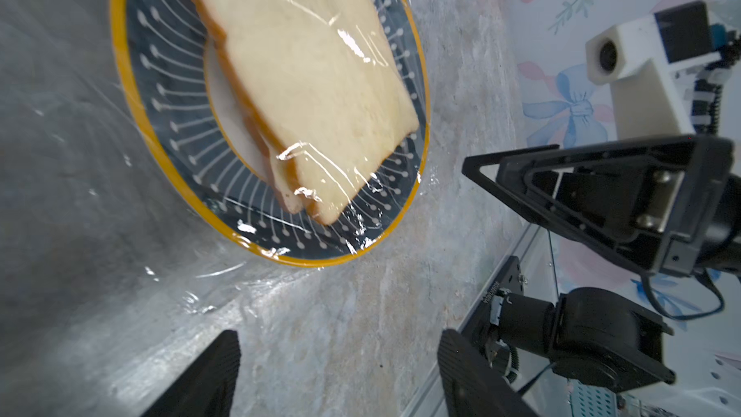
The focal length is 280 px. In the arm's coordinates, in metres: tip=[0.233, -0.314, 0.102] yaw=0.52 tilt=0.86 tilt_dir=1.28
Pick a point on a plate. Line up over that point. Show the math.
Plate: at (178, 92)
Where the gripper would land: (245, 286)
Gap right in the image ≈ -0.042 m
Gap up in the image ≈ 0.089 m
Image right, in the arm's axes = (cos(yaw), sin(yaw)) = (cos(0.52), sin(0.52)) = (0.868, 0.497)
Image up, in the arm's axes = (-sin(yaw), cos(yaw)) = (-0.497, 0.868)
Move = gap right × image right + gap up × image up = -0.042 × (0.868, 0.497) + 0.089 × (-0.497, 0.868) = (-0.081, 0.056) m
Goal = tip + move = (0.233, -0.314) + (-0.081, 0.056) = (0.152, -0.258) m
Length of the move = √((-0.081)² + 0.056²) = 0.098 m
Lined up before the move (within 0.02 m)? 0.098 ≥ 0.02, so no
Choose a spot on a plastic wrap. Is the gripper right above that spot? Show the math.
Plastic wrap: at (227, 157)
Where the gripper would land: (245, 286)
Gap right in the image ≈ -0.020 m
Gap up in the image ≈ 0.066 m
Image right, in the arm's axes = (cos(yaw), sin(yaw)) = (cos(0.52), sin(0.52)) = (0.868, 0.497)
Image up, in the arm's axes = (-sin(yaw), cos(yaw)) = (-0.497, 0.868)
Move = gap right × image right + gap up × image up = -0.020 × (0.868, 0.497) + 0.066 × (-0.497, 0.868) = (-0.050, 0.047) m
Goal = tip + move = (0.233, -0.314) + (-0.050, 0.047) = (0.183, -0.267) m
Length of the move = √((-0.050)² + 0.047²) = 0.069 m
Lined up (within 0.02 m)? 0.069 ≥ 0.02, so no
